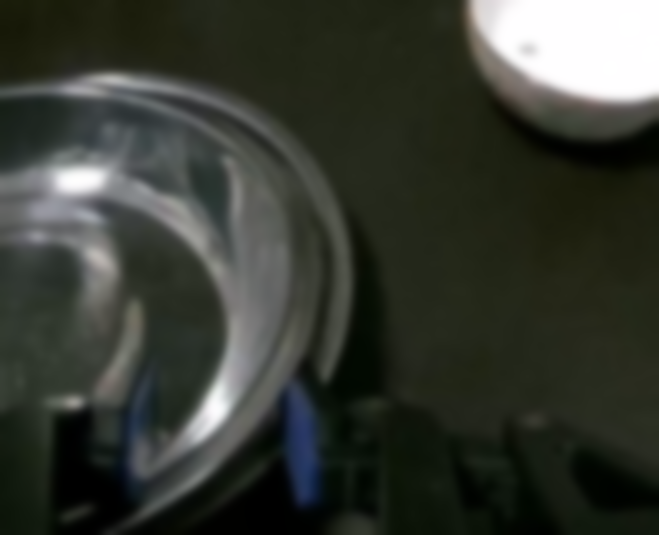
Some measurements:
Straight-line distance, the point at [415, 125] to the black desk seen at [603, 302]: 9.6 cm.
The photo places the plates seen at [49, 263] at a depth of 20.6 cm.
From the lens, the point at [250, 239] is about 19.2 cm away.
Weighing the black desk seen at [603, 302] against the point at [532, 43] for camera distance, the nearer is the black desk seen at [603, 302].
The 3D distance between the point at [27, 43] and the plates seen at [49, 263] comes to 15.1 cm.
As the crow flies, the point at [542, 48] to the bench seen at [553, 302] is 10.6 cm.
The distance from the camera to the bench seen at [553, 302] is 22.6 cm.
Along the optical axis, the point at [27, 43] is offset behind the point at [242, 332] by 12.5 cm.
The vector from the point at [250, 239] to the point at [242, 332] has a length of 2.7 cm.
